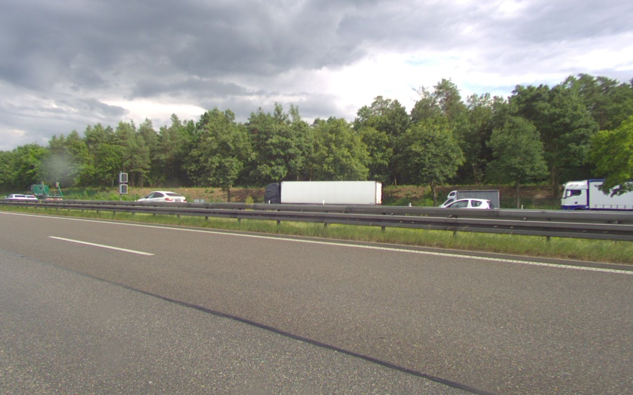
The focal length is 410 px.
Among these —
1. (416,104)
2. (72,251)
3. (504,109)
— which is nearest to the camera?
(72,251)

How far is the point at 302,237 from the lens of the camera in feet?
41.0

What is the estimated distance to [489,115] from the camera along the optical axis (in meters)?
68.9

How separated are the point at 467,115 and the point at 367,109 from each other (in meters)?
17.8

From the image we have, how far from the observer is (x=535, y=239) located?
9805 mm

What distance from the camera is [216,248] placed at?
10.1 meters

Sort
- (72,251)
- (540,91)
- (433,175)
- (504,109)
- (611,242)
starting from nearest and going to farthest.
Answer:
(72,251)
(611,242)
(433,175)
(540,91)
(504,109)

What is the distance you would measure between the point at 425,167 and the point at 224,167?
30.6 m

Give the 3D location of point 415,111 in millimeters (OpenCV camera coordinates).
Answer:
(17747, -15059, 74714)

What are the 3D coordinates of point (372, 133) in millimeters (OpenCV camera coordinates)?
(8775, -10037, 65986)

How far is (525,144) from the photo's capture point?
4856 centimetres

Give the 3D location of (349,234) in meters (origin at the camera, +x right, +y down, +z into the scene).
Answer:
(0.93, 1.01, 11.75)

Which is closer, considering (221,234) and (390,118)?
(221,234)

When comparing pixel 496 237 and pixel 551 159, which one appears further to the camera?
pixel 551 159

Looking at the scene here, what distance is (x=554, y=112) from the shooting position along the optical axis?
54152mm

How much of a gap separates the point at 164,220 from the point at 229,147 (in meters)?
48.7

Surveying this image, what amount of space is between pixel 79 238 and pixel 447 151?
50.6m

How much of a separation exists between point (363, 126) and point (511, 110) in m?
25.2

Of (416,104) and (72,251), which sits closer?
(72,251)

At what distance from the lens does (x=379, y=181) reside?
64.5 meters

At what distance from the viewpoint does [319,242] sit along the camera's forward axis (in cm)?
1240

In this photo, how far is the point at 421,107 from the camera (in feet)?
248

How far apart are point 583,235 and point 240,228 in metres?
9.90
